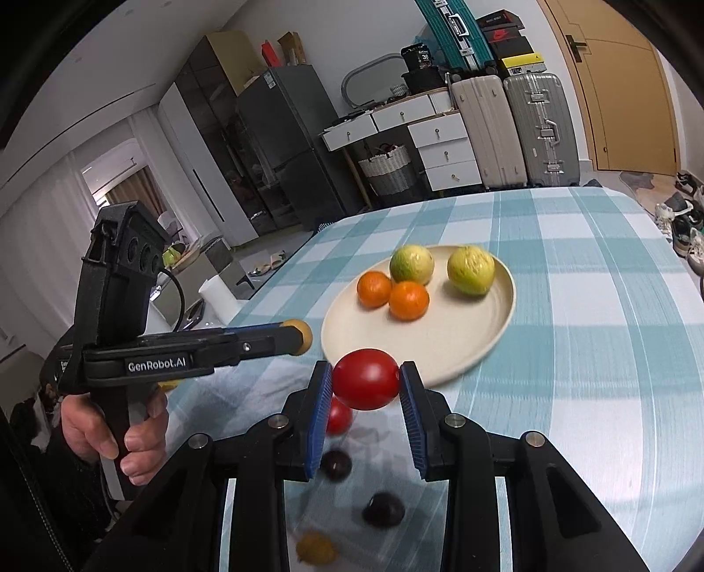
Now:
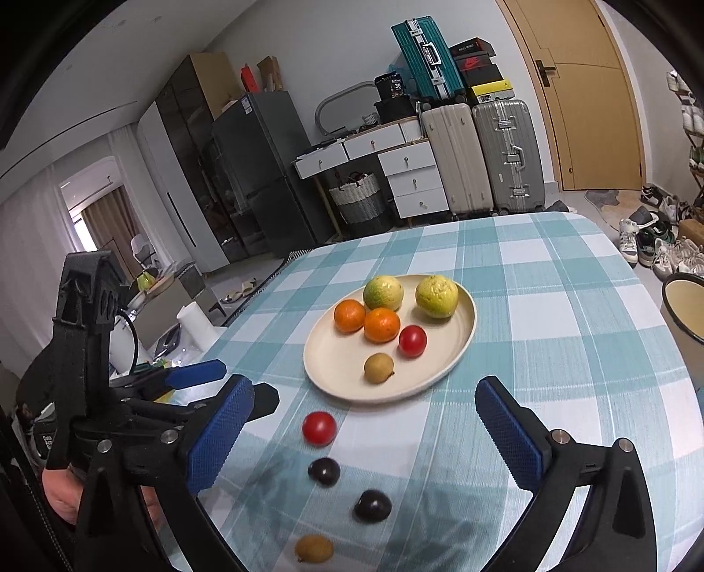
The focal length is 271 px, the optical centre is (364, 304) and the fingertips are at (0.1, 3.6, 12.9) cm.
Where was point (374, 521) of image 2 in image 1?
[384, 527]
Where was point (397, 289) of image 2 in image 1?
[427, 260]
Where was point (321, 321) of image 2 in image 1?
[343, 294]
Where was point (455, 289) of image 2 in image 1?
[491, 262]
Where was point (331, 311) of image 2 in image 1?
[354, 283]
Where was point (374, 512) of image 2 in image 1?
[384, 516]
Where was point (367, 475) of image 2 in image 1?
[382, 473]
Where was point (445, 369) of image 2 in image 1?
[479, 355]
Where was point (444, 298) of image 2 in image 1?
[479, 272]
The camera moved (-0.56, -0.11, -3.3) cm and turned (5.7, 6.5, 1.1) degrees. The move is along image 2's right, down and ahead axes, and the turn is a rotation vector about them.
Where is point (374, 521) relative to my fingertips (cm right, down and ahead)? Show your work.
In image 1: (384, 527)
Lens distortion: too large to triangulate
Depth by eye ≈ 14.7 cm
Right of the camera ≈ 0.7 cm
Down from the camera ≈ 15.4 cm
From the fingertips = (right, down, depth) - fingertips = (0.7, 15.4, 14.7) - (0.1, 3.6, 12.9) = (0.6, 11.8, 1.8) cm
Would the fingertips close on that exact spot? no
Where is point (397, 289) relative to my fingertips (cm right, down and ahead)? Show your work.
In image 1: (427, 260)
Lens distortion: small
Corrected for the turn = (427, 260) rotated by (-5.7, -6.5, -1.1) degrees = (394, 287)
Disparity in x = 394 - 397 = -3 px, too small to triangulate
Depth by eye ≈ 33.9 cm
Right of the camera = (x - centre x) × depth / focal length = (397 - 364) × 33.9 / 271 = 4.1 cm
Down from the camera = (y - centre y) × depth / focal length = (289 - 304) × 33.9 / 271 = -1.9 cm
From the fingertips = (right, down, depth) - fingertips = (4.1, -1.9, 33.9) - (0.1, 3.6, 12.9) = (4.0, -5.5, 21.0) cm
Would the fingertips close on that exact spot? no
